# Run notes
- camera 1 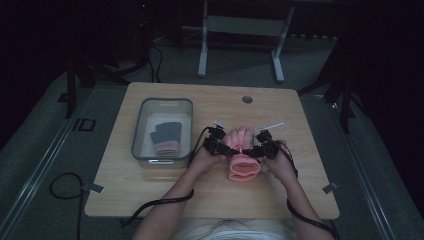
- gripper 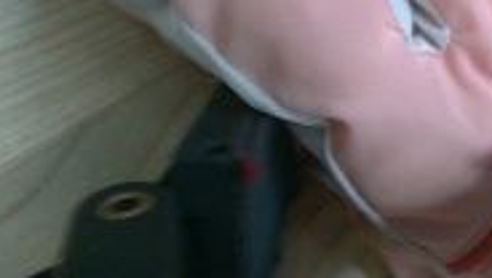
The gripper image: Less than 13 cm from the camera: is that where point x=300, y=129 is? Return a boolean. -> True
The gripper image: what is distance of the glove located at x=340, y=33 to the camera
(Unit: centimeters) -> Along the camera's viewing axis, the glove located at x=340, y=33 is 8.7 cm out.
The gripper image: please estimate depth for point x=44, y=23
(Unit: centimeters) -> Seen from the camera, point x=44, y=23 lies at a depth of 10.7 cm.
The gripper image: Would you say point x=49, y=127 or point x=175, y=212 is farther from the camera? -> Seen from the camera, of point x=49, y=127 and point x=175, y=212 the further one is point x=49, y=127.
